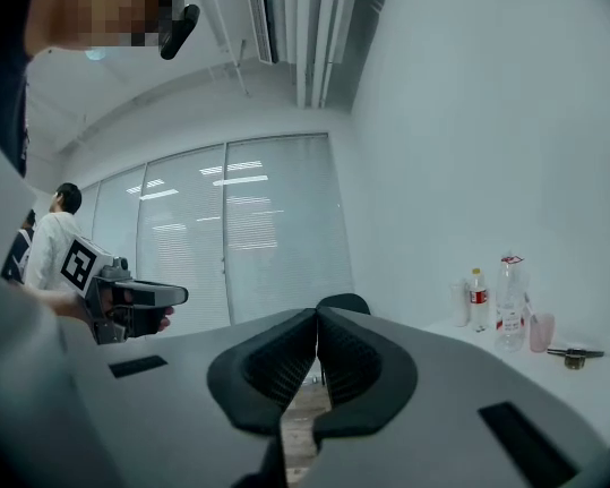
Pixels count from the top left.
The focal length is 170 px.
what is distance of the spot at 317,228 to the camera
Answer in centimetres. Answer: about 148.9 centimetres
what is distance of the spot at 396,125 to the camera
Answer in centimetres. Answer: about 82.3 centimetres
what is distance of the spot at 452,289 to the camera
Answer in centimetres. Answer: about 56.2 centimetres
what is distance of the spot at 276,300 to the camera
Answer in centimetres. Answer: about 144.6 centimetres
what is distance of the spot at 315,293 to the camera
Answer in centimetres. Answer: about 144.4 centimetres
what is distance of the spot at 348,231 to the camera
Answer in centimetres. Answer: about 146.4 centimetres
